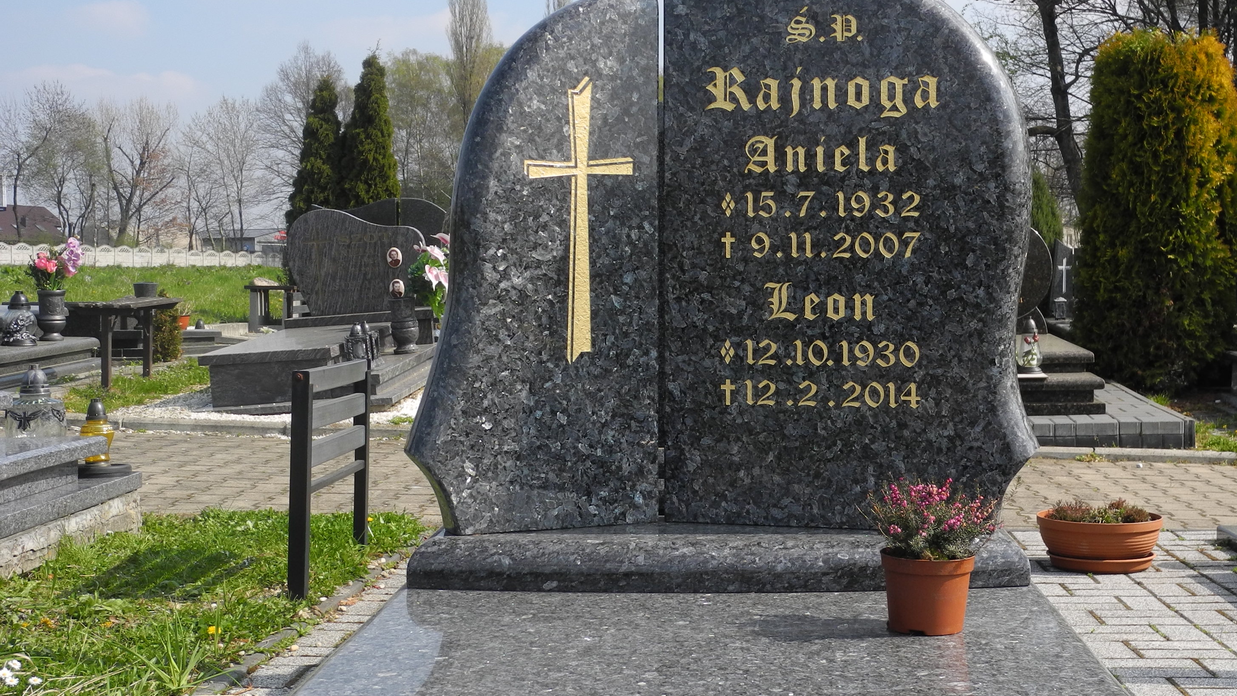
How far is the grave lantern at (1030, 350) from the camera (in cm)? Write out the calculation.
Opposite edges: (1032, 311), (1039, 381)
True span: about 36.5 cm
Span in pixels = sqrt((1039 - 1032)^2 + (381 - 311)^2) = 70 px
Focal length: about 1840 px
Distance from the camera = focal length * true span / span in pixels = 1840 * 36.5 / 70 = 959.4 cm
